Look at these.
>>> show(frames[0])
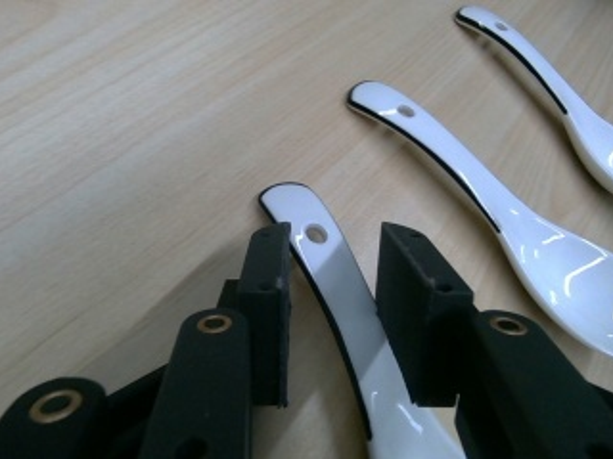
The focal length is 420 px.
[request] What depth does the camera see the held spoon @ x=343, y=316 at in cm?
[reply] 10.8
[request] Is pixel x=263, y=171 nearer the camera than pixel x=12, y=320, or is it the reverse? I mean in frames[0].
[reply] pixel x=12, y=320
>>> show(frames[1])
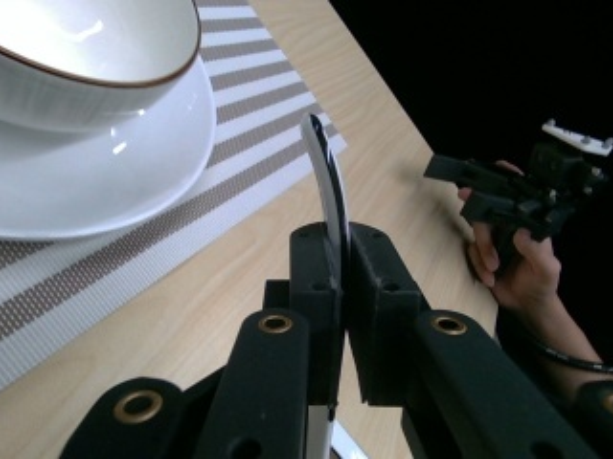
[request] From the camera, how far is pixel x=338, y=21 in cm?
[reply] 48.7
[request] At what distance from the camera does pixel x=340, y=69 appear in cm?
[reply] 43.3
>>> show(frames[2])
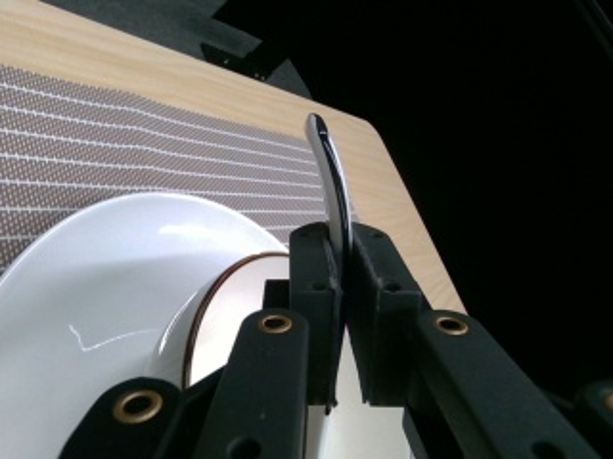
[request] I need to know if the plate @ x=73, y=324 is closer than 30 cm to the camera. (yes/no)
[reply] Yes
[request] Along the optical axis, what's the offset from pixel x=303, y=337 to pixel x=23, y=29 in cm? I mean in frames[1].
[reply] 11.6
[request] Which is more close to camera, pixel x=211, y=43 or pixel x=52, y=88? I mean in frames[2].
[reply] pixel x=52, y=88
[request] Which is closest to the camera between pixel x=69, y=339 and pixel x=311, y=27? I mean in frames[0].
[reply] pixel x=69, y=339
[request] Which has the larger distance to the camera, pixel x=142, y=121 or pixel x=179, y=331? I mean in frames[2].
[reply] pixel x=142, y=121
